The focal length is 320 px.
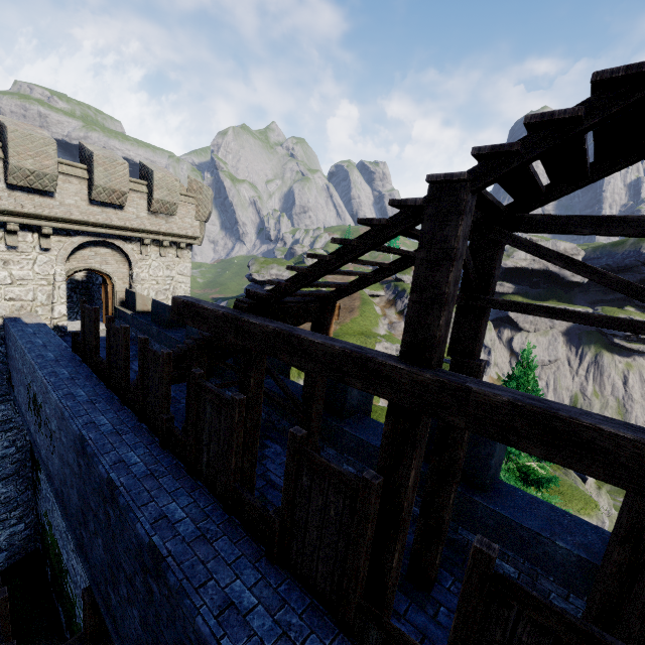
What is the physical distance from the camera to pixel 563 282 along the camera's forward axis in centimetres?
6556

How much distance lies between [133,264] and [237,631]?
53.9 ft

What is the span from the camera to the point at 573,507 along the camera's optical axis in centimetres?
2281

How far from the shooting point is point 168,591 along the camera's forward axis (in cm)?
354

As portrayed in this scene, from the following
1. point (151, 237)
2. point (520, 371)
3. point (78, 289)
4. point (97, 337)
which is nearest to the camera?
point (97, 337)

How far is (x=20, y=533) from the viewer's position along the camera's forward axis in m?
13.2

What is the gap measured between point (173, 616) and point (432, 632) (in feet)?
10.6

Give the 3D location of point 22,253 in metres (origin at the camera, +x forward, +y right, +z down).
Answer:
(12.33, -11.46, -2.64)

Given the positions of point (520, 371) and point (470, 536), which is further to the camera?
point (520, 371)

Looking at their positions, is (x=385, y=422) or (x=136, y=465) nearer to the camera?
(x=385, y=422)

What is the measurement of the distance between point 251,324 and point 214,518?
2.64 m

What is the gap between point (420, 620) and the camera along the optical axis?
4305 millimetres

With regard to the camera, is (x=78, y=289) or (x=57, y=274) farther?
(x=78, y=289)

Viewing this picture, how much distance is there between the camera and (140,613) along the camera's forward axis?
421 centimetres

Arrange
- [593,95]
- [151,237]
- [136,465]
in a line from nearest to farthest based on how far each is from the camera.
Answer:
1. [593,95]
2. [136,465]
3. [151,237]

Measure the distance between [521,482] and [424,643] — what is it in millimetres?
14736

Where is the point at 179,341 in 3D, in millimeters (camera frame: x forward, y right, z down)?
(11555, -5109, 668)

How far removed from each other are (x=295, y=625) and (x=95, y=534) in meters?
4.29

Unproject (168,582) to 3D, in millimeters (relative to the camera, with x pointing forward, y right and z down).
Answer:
(3520, -1677, 2832)

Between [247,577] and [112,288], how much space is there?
15902mm

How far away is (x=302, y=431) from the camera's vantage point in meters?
3.44

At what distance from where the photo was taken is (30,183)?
454 inches

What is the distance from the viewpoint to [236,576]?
140 inches
